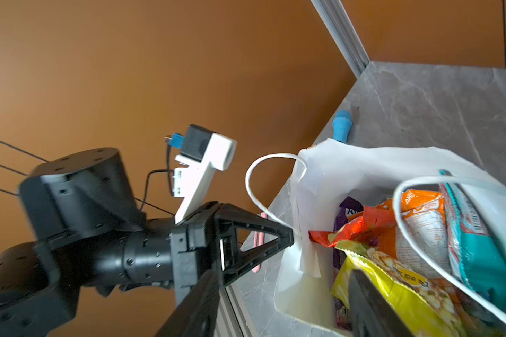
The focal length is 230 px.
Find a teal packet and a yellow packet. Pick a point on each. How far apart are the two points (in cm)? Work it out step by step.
Teal packet: at (476, 246), depth ≈ 21.2 cm
Yellow packet: at (400, 289), depth ≈ 19.9 cm
Difference across the image ≈ 8.1 cm
Depth difference = 21.2 − 19.9 = 1.3 cm
Straight-line distance = √(difference across the image² + depth difference²) = √(8.1² + 1.3²) = 8.2 cm
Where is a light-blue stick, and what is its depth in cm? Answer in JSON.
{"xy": [342, 123], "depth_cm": 60.0}
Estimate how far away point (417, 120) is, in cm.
51.7
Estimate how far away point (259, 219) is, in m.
0.241
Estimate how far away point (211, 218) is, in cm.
22.1
